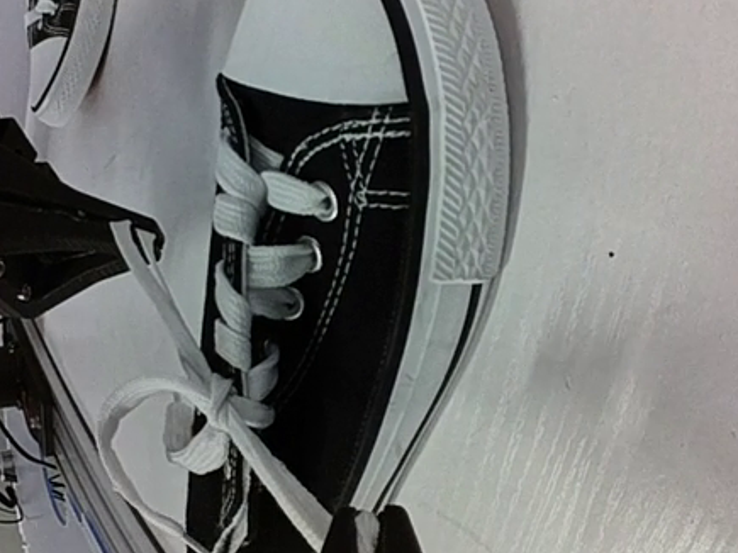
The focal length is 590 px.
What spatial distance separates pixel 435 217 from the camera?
0.121 meters

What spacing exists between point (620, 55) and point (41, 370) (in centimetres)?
52.8

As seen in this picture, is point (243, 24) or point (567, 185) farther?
point (243, 24)

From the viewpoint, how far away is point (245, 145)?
14.5 cm

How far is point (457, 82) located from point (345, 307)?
0.189ft

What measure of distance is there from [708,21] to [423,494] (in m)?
0.140

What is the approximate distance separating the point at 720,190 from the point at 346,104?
0.260 feet

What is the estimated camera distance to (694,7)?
97 mm

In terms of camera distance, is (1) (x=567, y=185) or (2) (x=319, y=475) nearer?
(1) (x=567, y=185)

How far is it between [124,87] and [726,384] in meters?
0.337

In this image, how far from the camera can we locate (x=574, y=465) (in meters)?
0.125

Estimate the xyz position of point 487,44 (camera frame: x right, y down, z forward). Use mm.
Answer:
(26, -51, 120)

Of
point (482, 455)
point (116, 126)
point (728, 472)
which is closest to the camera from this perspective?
point (728, 472)

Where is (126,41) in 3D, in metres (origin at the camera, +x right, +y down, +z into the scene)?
(-0.150, -0.142, 0.319)

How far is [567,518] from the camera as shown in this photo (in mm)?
127

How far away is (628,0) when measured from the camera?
0.107m

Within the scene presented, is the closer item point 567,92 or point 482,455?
point 567,92

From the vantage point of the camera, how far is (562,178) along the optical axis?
124mm

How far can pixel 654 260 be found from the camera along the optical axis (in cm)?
11.0

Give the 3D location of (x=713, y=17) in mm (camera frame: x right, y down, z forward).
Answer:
(69, -50, 94)

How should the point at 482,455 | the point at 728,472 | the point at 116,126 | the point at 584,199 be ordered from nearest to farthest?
the point at 728,472, the point at 584,199, the point at 482,455, the point at 116,126

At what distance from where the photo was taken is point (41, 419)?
460 millimetres

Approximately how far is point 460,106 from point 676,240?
52 mm
